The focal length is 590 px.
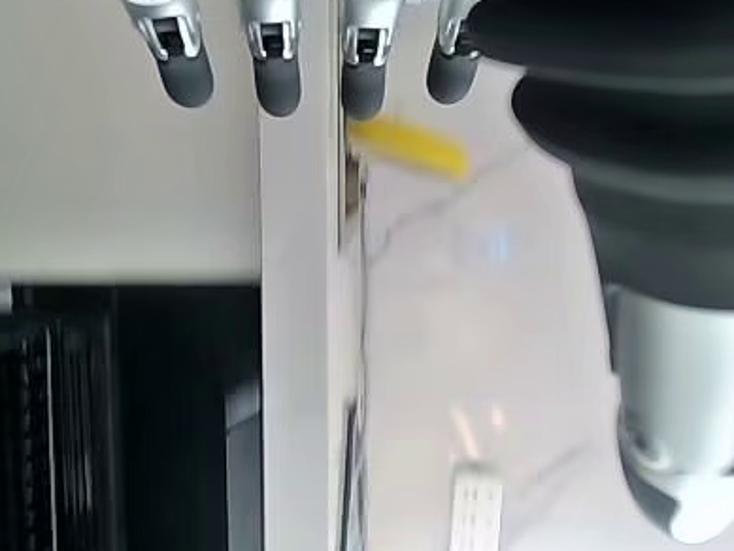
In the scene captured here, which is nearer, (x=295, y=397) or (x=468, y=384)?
(x=295, y=397)

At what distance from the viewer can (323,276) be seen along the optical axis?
324mm

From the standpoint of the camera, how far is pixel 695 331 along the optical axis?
0.349 feet

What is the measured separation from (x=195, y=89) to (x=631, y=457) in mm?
145

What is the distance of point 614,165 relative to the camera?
0.220ft

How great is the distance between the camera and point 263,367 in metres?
0.33

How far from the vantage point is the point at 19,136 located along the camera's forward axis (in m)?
0.37

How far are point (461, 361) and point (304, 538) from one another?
22.63 inches

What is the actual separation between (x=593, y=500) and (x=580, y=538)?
64mm

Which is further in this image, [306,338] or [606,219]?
[306,338]

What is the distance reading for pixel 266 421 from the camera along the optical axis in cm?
33.7

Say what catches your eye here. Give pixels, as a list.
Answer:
- plate (412, 148)

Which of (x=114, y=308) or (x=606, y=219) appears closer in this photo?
(x=606, y=219)

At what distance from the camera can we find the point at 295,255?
0.32 metres

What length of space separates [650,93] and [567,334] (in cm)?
86.8

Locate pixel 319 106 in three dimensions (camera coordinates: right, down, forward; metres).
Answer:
(-0.025, -0.091, 0.309)

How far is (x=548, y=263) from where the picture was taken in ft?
2.83

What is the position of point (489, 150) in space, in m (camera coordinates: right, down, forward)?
(0.179, -0.184, 0.842)
